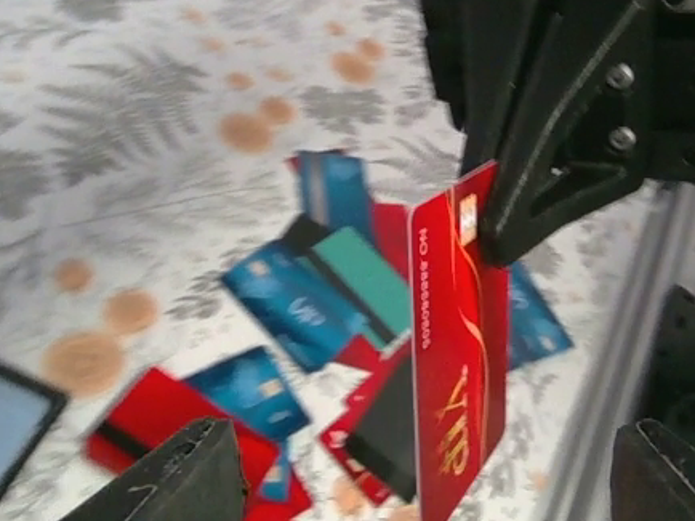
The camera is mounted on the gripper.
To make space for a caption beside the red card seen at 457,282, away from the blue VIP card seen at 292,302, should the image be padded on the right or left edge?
right

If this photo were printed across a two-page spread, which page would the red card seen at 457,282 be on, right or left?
right

